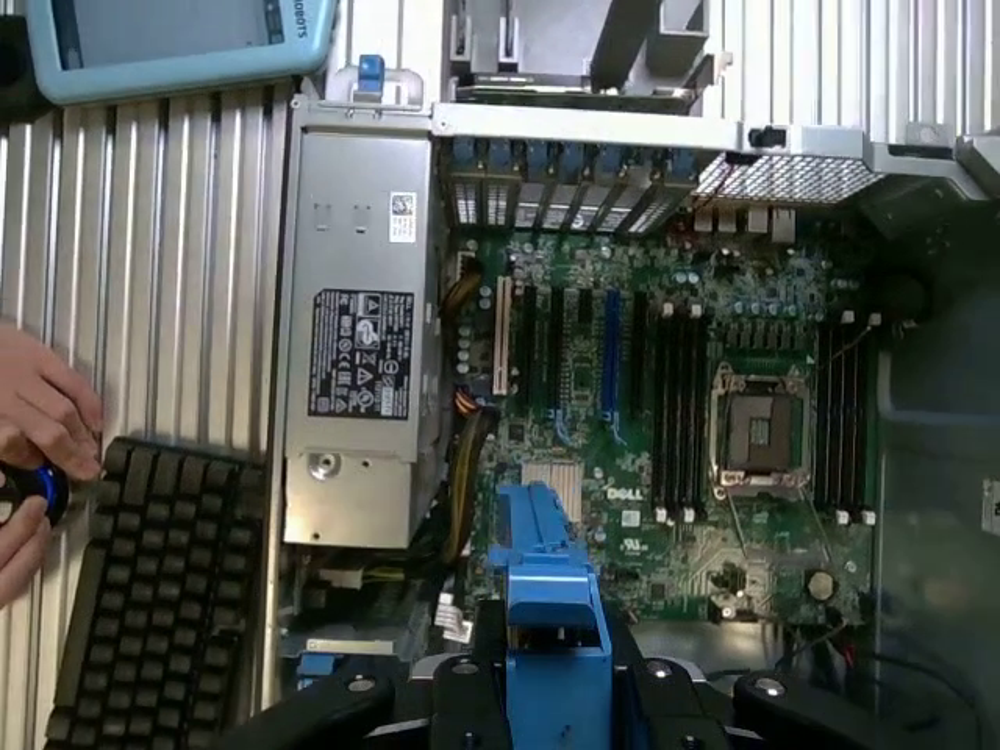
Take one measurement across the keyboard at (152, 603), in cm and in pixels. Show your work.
Real size ≈ 12.0 cm
Edge pixels: (79, 589), (247, 623)
Size in pixels = √((247 − 79)² + (623 − 589)²) = 171 px
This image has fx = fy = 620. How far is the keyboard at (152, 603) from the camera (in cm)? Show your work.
Distance from the camera = focal length × real size ÷ size in pixels = 620 × 12.0 ÷ 171 = 43.5 cm
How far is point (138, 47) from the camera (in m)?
0.447
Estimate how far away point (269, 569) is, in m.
0.304
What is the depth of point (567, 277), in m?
0.463
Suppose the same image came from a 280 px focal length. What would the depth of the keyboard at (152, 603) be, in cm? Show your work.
Distance from the camera = focal length × real size ÷ size in pixels = 280 × 12.0 ÷ 171 = 19.6 cm
